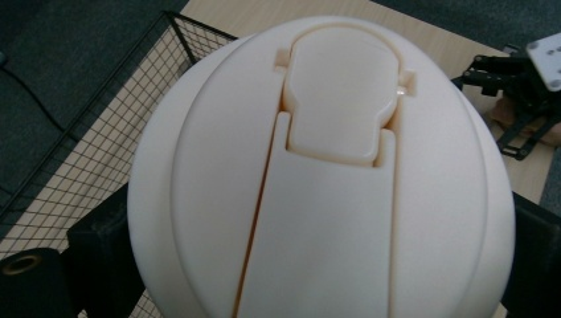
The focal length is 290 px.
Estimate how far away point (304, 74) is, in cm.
7.1
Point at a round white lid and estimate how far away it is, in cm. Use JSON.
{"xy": [324, 172], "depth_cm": 6.2}
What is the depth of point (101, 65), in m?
1.178
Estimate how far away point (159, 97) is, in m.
0.444
